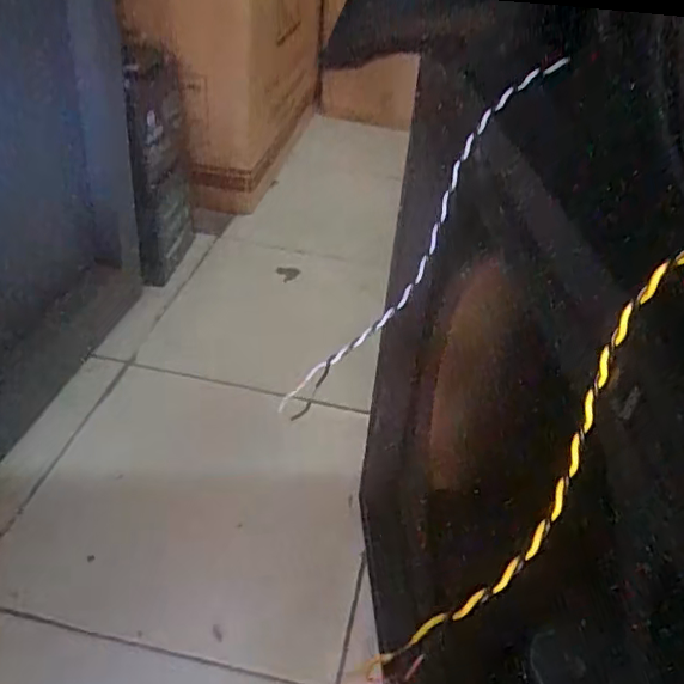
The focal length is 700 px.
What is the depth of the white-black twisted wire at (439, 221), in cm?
42.0
